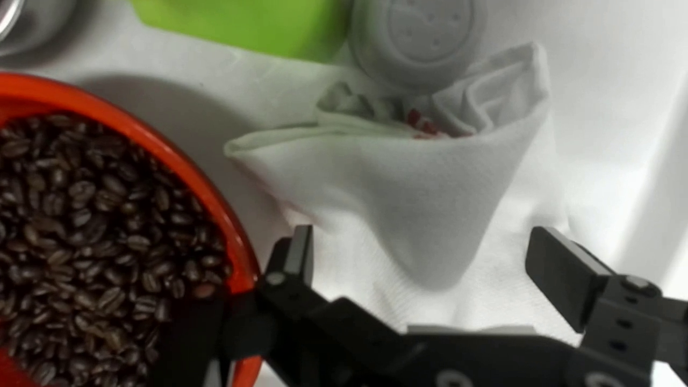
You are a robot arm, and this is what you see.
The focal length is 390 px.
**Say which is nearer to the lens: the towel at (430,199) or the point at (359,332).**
point at (359,332)

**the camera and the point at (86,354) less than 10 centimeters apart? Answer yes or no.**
no

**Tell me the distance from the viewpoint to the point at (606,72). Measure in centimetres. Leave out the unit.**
15.7

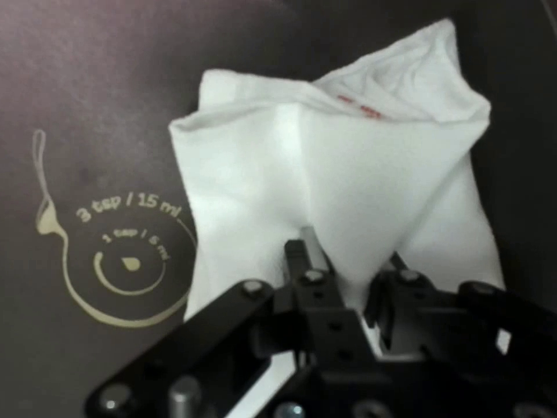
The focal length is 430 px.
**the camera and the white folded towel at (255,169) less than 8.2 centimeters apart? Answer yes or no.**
no

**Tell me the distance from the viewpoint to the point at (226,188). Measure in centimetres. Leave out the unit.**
15.8

